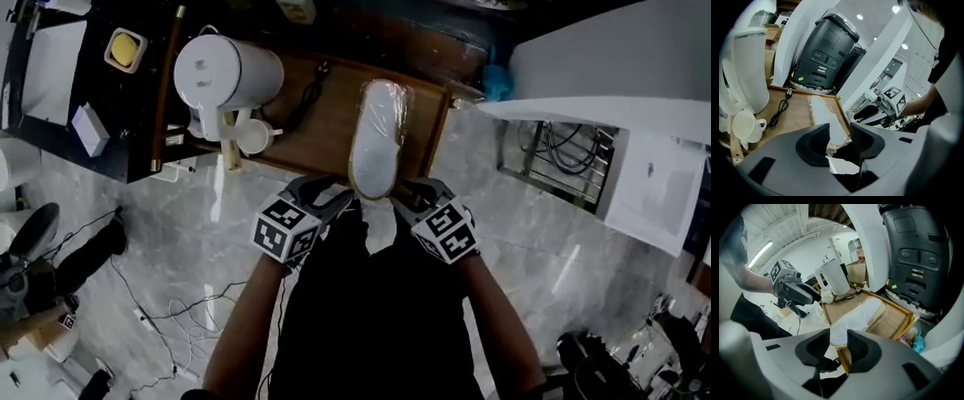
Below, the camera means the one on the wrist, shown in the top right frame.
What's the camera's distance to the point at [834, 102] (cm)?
Around 39.7cm.

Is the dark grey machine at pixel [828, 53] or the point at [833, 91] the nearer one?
The dark grey machine at pixel [828, 53], by the look of it.

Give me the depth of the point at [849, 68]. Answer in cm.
Approximately 95.7cm.

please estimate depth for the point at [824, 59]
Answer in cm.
It's roughly 58.9cm from the lens.

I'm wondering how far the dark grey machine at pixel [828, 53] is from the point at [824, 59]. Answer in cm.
It's about 7.9cm.

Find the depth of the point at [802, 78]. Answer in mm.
About 626mm from the camera.

